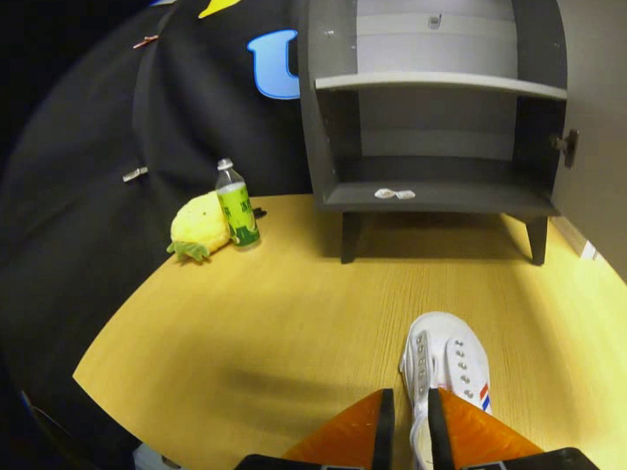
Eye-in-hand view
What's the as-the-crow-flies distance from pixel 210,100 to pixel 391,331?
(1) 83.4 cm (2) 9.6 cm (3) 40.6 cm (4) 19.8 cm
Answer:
(1)
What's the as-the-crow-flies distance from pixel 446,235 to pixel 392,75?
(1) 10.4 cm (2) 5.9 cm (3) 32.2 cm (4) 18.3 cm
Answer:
(3)
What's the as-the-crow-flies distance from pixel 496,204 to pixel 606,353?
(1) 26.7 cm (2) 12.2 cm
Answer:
(1)
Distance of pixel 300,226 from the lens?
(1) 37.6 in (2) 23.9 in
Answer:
(2)
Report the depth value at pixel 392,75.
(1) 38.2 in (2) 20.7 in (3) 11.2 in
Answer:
(3)
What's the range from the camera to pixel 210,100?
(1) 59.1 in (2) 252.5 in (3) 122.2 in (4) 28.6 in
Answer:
(4)
